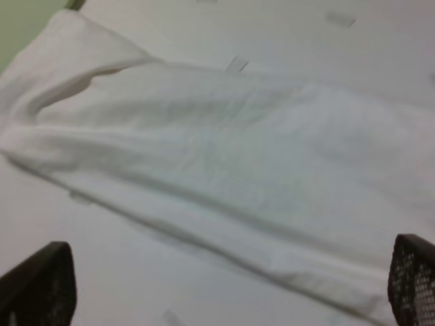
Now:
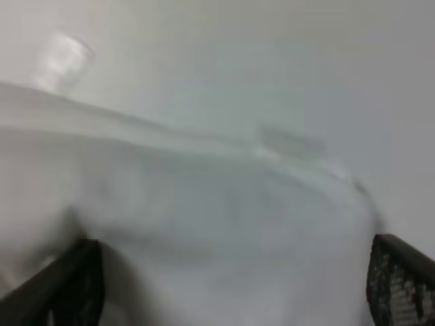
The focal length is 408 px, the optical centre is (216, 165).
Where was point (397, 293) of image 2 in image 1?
on the gripper
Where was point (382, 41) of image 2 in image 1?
[359, 50]
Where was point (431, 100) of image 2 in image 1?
[382, 69]
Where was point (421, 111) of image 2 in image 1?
[378, 74]
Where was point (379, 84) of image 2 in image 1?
[358, 65]
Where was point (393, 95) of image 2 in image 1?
[365, 69]
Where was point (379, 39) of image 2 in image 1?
[357, 49]
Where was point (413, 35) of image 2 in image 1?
[372, 47]
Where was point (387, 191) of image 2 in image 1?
[363, 103]
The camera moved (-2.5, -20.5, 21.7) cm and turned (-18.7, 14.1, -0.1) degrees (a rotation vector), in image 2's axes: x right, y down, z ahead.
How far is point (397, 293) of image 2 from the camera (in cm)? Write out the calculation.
In image 1: it moves with the camera, so can't triangulate
Estimated depth ≈ 10.0 cm
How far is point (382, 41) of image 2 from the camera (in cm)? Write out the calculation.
In image 1: (359, 50)
Lens distortion: small
Without the rotation = (359, 50) rotated by (18.7, -14.1, 0.1) degrees = (266, -102)
Parallax in y = -102 - 41 = -143 px
Pixels from centre = -102 - 165 = -267 px
Depth = (focal length × move down - pixels from centre × move ahead) / parallax = (408 × (-20.5) - (-267) × 21.7) / (-143) = (-8364 - (-5793.9)) / (-143) = -2570.1 / (-143) = 18.0 cm
